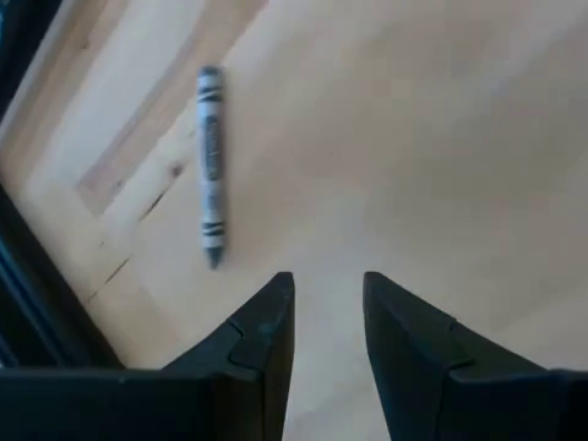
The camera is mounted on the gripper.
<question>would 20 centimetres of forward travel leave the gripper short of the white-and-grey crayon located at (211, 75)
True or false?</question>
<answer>False</answer>
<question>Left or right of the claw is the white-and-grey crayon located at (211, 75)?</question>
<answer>left</answer>
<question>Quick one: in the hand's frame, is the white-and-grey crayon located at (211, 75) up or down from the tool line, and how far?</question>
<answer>Up by 5.7 centimetres</answer>
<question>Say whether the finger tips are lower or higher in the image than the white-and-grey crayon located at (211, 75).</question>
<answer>Lower</answer>
